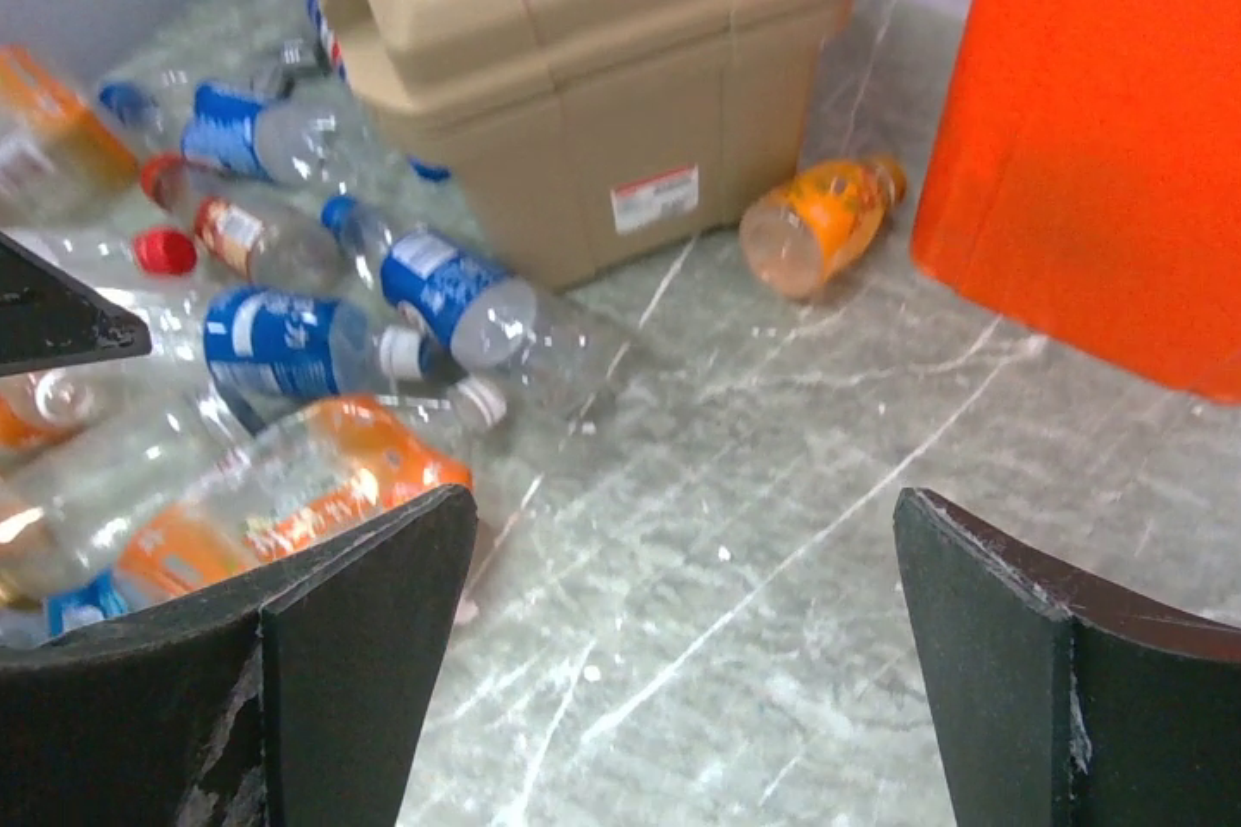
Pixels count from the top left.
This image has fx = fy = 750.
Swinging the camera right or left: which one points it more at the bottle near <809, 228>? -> Right
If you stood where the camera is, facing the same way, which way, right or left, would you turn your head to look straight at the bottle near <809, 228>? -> Right
